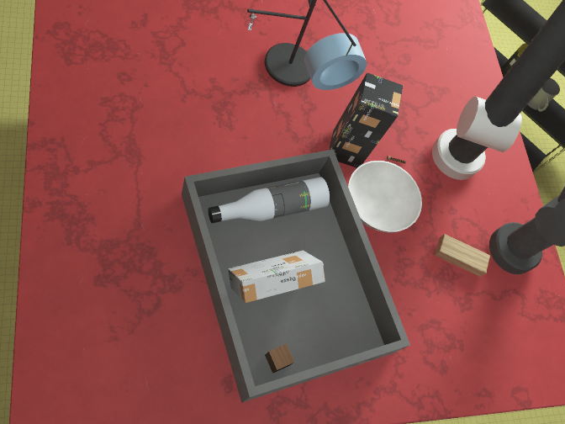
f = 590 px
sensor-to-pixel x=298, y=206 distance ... 1128 millimetres
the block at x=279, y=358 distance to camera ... 1013 millimetres
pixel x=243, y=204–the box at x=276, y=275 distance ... 162 millimetres
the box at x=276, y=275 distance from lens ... 1013 millimetres
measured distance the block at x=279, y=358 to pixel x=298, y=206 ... 288 millimetres
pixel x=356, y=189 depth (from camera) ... 1216 millimetres
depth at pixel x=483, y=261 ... 1203 millimetres
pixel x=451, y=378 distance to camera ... 1111 millimetres
